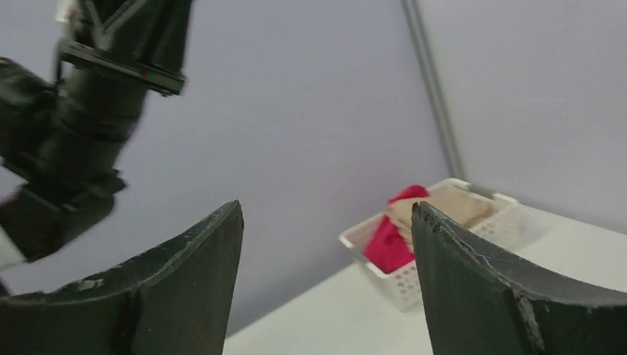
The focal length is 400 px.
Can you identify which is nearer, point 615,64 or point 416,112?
point 615,64

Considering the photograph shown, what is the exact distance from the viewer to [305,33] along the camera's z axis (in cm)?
80.9

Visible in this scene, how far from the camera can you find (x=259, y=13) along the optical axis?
769 mm

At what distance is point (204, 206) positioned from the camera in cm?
80.3

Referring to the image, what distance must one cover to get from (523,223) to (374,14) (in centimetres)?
53.5

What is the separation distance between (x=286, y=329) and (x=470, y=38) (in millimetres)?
670

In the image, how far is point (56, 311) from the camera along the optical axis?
0.050 metres

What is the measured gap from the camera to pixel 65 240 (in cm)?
35.9

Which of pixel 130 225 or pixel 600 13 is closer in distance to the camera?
pixel 600 13

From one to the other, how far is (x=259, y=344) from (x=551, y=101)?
2.243 feet

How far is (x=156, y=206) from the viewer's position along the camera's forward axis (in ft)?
2.527

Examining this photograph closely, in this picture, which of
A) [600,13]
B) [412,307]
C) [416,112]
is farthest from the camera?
[416,112]

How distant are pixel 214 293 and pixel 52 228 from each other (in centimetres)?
29.8

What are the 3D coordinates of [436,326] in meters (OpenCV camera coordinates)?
(0.035, 0.042, 0.114)

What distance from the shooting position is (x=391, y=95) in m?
0.907

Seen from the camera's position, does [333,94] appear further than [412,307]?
Yes

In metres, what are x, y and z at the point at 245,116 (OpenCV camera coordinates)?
(-0.133, -0.120, 0.799)

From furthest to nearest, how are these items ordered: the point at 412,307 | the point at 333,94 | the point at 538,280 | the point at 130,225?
the point at 333,94, the point at 130,225, the point at 412,307, the point at 538,280

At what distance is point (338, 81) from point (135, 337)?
0.823m

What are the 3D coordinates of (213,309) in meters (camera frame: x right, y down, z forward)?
(-0.027, 0.036, 0.113)

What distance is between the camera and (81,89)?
0.298 meters

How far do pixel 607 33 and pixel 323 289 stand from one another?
2.166ft

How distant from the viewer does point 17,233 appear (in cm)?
35.6
